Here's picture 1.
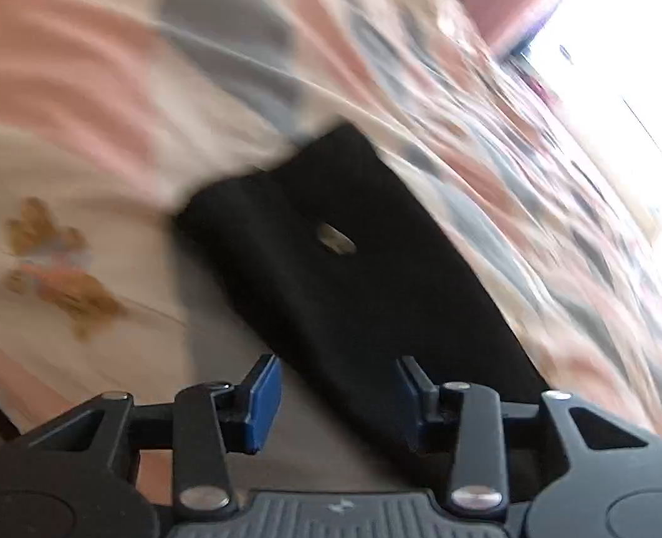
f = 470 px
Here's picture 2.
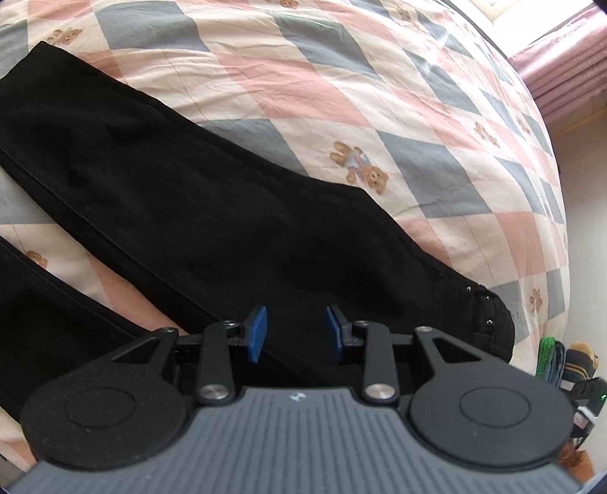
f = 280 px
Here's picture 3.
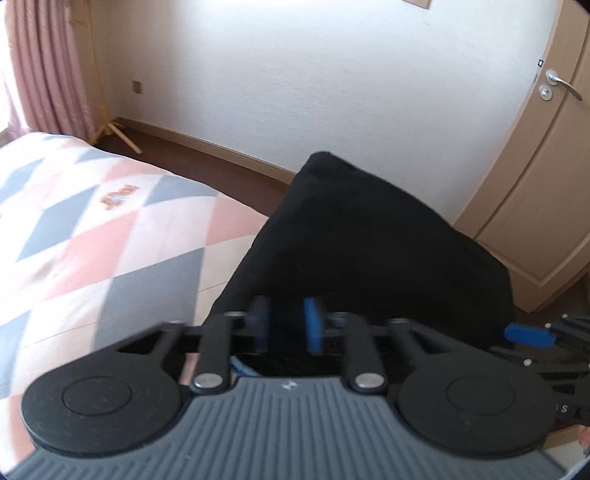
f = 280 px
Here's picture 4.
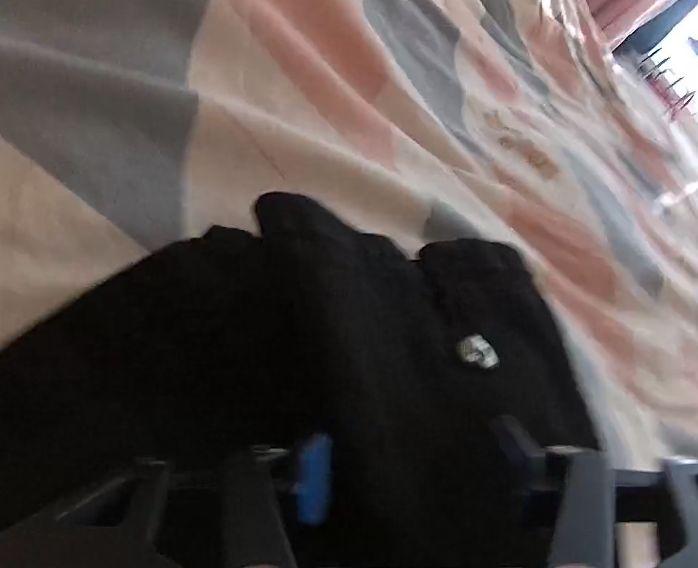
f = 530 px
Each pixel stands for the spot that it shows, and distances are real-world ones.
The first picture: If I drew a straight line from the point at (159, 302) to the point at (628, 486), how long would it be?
209 mm
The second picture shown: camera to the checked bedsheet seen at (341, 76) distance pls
344 mm
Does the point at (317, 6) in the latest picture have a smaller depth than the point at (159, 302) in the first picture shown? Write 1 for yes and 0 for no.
0
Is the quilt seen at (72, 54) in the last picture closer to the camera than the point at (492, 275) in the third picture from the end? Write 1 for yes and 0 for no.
1
